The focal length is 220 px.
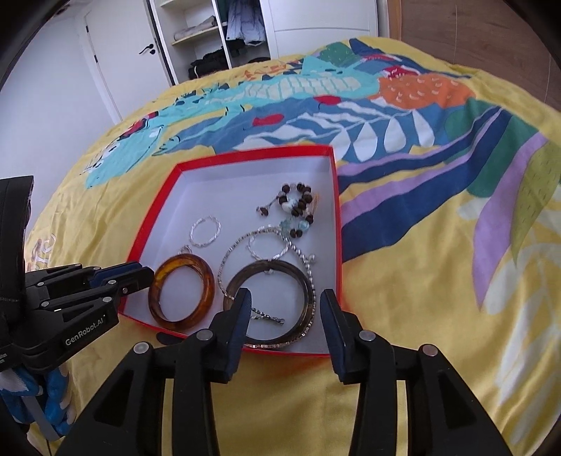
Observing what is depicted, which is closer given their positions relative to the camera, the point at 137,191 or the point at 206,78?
the point at 137,191

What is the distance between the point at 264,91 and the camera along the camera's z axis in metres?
0.47

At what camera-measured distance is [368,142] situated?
26.8 centimetres

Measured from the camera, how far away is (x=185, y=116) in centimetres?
48.0

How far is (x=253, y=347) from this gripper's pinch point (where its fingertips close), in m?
0.05

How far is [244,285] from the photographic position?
0.607 feet

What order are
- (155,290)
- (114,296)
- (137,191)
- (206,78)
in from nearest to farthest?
(114,296) < (155,290) < (137,191) < (206,78)

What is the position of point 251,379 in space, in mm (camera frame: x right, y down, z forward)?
(-26, 105, 137)

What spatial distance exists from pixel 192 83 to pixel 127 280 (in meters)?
1.07

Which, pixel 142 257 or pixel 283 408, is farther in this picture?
pixel 142 257

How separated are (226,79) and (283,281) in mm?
915

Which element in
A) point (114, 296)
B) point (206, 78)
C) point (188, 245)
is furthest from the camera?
point (206, 78)

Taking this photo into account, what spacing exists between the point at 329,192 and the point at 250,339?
0.16 m

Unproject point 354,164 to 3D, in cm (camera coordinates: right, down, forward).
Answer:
(8.3, -9.1, 24.3)

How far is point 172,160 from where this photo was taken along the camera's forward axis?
332 mm

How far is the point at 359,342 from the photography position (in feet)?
0.24

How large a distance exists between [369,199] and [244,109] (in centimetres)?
37.0

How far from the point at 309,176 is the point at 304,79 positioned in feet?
1.56

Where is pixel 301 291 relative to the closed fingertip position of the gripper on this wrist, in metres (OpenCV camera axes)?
(0.012, 0.007, 0.045)

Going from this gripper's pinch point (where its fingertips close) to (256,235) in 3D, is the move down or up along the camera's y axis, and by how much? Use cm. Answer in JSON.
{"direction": "up", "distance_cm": 4.0}

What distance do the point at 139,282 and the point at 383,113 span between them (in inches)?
17.18

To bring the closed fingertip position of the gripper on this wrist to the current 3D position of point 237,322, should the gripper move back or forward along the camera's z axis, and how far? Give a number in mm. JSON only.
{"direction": "back", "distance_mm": 42}

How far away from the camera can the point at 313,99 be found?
0.39m

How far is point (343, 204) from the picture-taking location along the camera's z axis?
21.2cm

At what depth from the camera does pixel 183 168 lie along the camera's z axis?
25.7 cm

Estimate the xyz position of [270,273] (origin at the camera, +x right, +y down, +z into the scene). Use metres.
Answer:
(-0.013, 0.030, 0.188)

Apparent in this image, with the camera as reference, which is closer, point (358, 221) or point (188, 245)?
point (358, 221)
